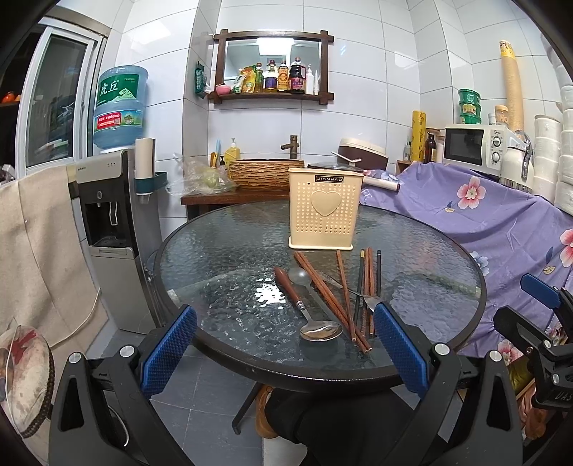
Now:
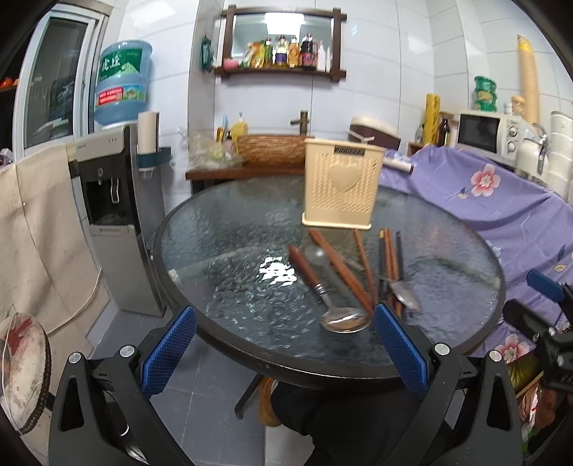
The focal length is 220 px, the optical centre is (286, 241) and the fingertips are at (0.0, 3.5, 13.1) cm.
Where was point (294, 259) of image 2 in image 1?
[279, 280]
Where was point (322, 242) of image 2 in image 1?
[305, 264]
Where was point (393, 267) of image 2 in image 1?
[371, 284]
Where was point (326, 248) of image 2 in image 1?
[308, 269]
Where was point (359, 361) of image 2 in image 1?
[335, 366]
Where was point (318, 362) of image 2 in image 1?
[298, 367]
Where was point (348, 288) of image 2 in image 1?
[327, 304]
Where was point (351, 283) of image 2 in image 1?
[330, 299]
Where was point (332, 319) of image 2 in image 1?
[309, 330]
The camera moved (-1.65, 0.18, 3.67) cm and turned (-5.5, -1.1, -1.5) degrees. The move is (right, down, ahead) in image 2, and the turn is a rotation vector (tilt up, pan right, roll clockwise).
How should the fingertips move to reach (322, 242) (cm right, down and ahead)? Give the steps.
Same point in image 1: (305, 264)
Lens distortion: small
Without the rotation = (305, 264) rotated by (5.5, 1.1, 1.5) degrees = (309, 243)
Parallax in x = 309 - 322 = -13 px
Pixels from centre = 309 - 286 = 23 px
Depth = (focal length * move right - pixels from centre * move ahead) / parallax = (220 * (-1.65) - 23 * 3.67) / (-13) = (-363 - 84.41) / (-13) = -447.41 / (-13) = 34.4 cm
Right of the camera = (x - centre x) * depth / focal length = (322 - 286) * 34.4 / 220 = 5.6 cm
Down from the camera = (y - centre y) * depth / focal length = (242 - 241) * 34.4 / 220 = 0.2 cm
From the fingertips = (right, down, depth) - fingertips = (5.6, 0.2, 34.4) - (0.0, 3.5, 13.1) = (5.6, -3.3, 21.3) cm
Is that point where the fingertips would close? no
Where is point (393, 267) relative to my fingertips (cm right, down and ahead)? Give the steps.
Same point in image 1: (371, 284)
Lens distortion: too large to triangulate
Estimated depth: about 28.7 cm
Right of the camera: about 15.4 cm
Down from the camera: about 3.8 cm
From the fingertips = (right, down, depth) - fingertips = (15.4, 3.8, 28.7) - (0.0, 3.5, 13.1) = (15.4, 0.3, 15.6) cm
Is that point where the fingertips would close? no
